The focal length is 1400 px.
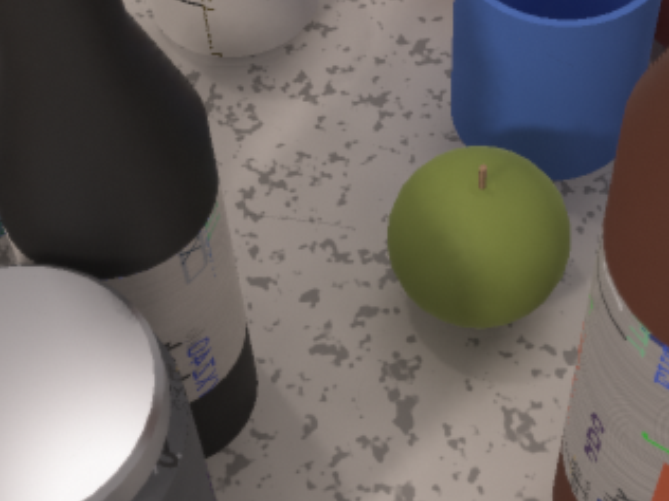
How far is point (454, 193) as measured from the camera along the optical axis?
0.454 metres

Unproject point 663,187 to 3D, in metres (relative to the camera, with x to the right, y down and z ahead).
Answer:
(0.067, -0.013, 0.284)

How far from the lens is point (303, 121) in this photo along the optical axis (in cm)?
54.8

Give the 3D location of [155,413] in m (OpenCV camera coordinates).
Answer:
(-0.042, 0.038, 0.331)

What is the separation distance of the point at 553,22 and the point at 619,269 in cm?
16.4

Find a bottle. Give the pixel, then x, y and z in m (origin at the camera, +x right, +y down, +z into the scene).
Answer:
(94, 108), at (-0.057, -0.033, 0.334)

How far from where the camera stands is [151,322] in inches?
15.45

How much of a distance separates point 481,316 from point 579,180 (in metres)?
0.091

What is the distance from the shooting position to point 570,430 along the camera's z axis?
39.9 centimetres

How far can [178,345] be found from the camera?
40.7cm

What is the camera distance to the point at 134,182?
34.9 cm

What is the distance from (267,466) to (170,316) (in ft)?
0.302

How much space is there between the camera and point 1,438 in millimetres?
328

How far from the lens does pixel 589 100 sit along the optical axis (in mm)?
489
